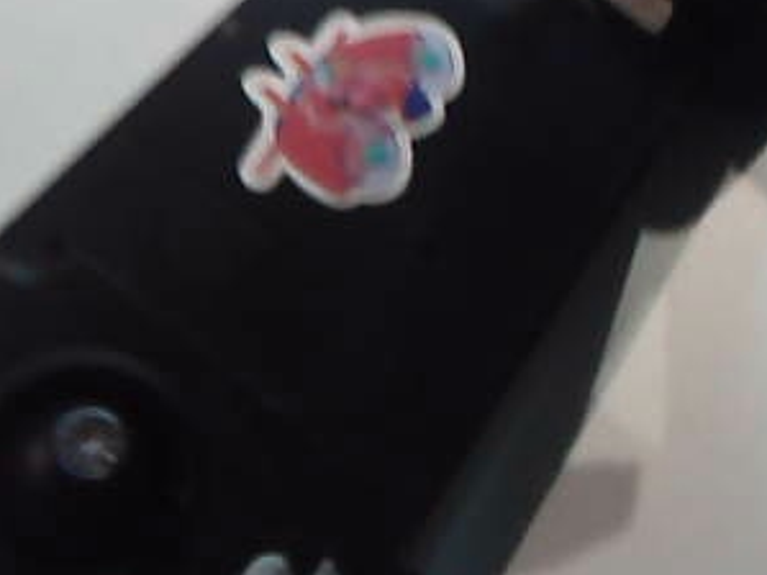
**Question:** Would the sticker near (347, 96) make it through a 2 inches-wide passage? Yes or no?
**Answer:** Yes

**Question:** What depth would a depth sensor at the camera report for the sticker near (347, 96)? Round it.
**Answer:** 8 inches

